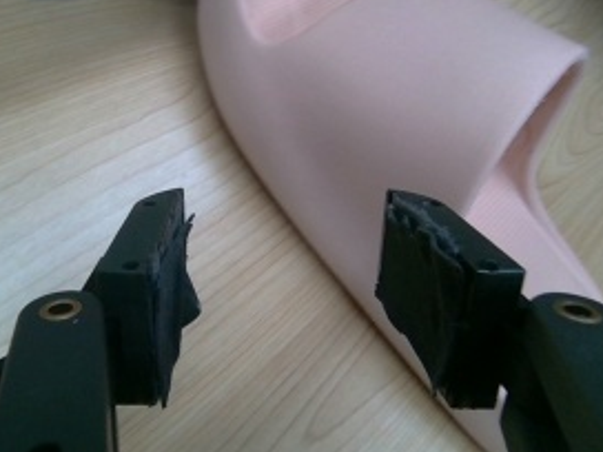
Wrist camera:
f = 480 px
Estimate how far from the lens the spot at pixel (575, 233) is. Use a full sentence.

The spot at pixel (575, 233) is at a depth of 27.4 centimeters.

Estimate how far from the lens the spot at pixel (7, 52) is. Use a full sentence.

The spot at pixel (7, 52) is at a depth of 15.7 centimeters.

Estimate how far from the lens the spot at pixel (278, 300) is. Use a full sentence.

The spot at pixel (278, 300) is at a depth of 17.6 centimeters.

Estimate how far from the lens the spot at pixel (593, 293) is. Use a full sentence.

The spot at pixel (593, 293) is at a depth of 21.8 centimeters.

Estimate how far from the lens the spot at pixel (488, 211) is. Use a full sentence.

The spot at pixel (488, 211) is at a depth of 20.5 centimeters.

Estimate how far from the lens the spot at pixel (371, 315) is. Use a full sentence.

The spot at pixel (371, 315) is at a depth of 18.8 centimeters.

